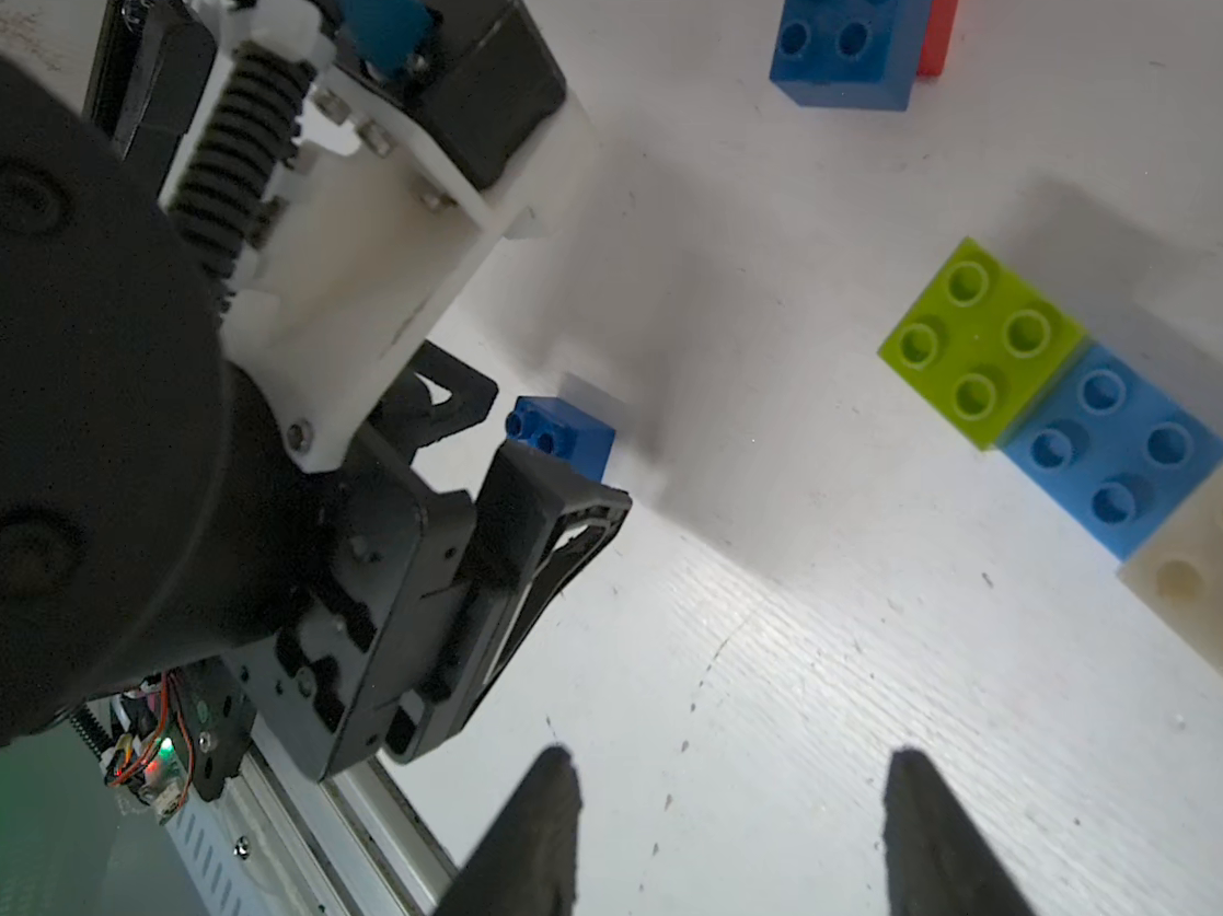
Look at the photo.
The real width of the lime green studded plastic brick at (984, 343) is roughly 3.1 cm.
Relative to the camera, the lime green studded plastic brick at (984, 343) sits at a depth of 15.8 cm.
